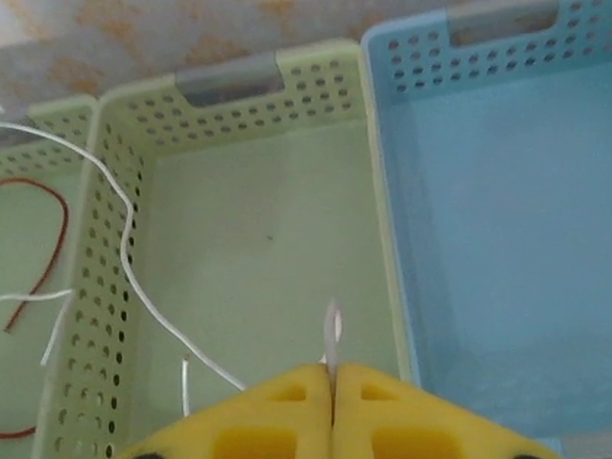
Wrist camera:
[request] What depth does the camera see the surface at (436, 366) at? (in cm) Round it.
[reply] 37 cm.
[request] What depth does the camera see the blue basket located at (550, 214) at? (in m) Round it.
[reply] 0.39 m.
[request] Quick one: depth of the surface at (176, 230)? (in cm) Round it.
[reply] 46 cm.
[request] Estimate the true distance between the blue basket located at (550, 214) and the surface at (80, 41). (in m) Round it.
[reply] 0.41 m.
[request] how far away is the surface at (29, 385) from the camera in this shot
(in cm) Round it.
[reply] 44 cm.
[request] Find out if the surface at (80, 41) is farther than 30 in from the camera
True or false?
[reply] False.
